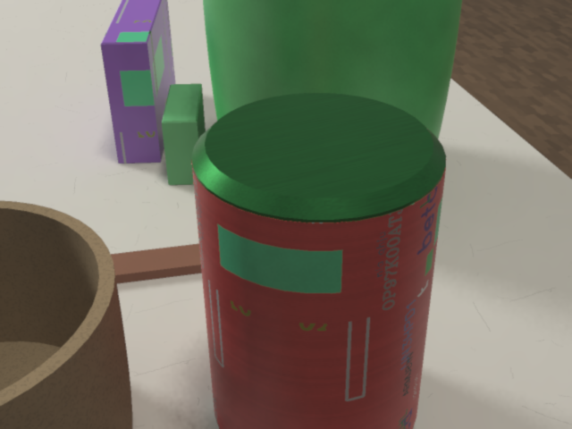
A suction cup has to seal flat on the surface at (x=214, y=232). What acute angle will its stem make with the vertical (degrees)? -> 90
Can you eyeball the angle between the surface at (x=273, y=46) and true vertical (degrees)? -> 1
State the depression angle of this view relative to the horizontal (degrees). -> 33
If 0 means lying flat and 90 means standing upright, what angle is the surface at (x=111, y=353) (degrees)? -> 90
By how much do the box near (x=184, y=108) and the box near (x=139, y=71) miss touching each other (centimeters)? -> 0.6
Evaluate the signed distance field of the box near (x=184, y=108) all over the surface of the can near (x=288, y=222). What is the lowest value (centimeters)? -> 13.4
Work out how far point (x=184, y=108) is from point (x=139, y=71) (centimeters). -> 3.1
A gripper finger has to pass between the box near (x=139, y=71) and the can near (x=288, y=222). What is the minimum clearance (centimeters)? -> 16.7
